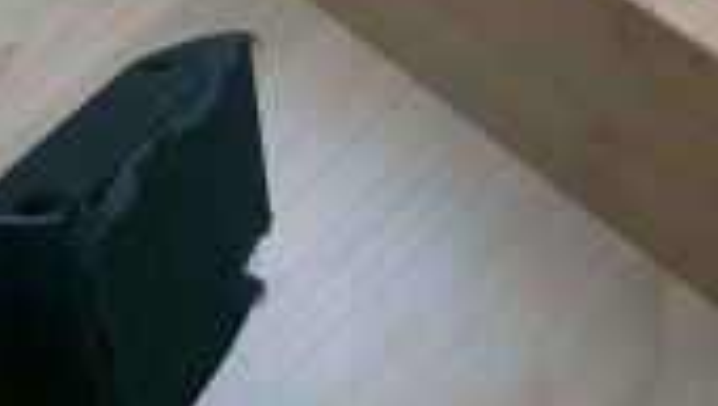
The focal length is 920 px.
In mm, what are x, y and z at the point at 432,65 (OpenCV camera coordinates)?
(18, -32, 215)

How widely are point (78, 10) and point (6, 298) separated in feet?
0.667

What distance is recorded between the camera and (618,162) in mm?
177

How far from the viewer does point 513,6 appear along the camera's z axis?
0.550 ft

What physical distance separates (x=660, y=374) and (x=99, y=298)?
14.0 centimetres

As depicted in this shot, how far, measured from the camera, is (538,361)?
0.619ft

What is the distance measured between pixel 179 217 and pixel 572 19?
0.095m

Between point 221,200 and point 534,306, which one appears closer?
point 221,200

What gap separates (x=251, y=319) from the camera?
20.5cm

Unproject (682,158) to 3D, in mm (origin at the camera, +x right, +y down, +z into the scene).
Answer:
(58, -8, 157)

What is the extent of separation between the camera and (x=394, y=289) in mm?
202

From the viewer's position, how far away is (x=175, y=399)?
0.272 feet

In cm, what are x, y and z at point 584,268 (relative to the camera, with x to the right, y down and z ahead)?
(4.9, 1.4, 19.7)

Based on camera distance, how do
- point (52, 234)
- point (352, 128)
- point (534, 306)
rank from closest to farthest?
point (52, 234), point (534, 306), point (352, 128)

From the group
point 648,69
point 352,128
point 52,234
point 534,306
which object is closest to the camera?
point 52,234

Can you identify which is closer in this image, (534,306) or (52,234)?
(52,234)

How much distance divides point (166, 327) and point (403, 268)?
0.127 m

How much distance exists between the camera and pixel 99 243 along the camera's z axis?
71 mm

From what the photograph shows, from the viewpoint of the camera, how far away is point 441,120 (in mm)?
222

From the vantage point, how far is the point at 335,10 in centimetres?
23.9

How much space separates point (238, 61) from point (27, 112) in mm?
169

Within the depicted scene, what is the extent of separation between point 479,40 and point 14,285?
0.436ft
